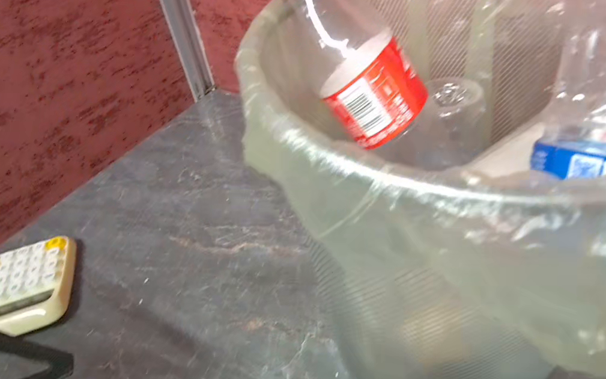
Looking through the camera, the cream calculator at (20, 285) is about 495 millimetres away.
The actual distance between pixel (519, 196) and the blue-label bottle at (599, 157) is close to 74 millimetres.
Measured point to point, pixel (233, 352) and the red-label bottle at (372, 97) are 286 millimetres apart.
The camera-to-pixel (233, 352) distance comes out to 416 millimetres.
